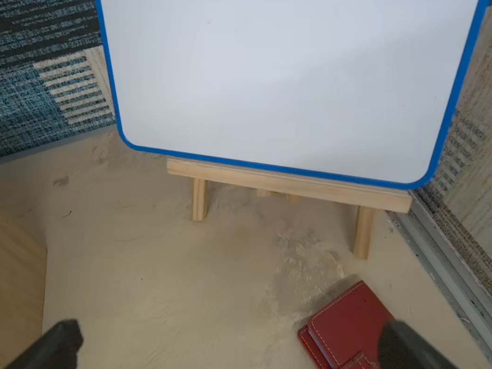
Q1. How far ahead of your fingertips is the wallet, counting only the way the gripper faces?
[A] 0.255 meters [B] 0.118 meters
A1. [B] 0.118 meters

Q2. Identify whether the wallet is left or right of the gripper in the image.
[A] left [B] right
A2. [B] right

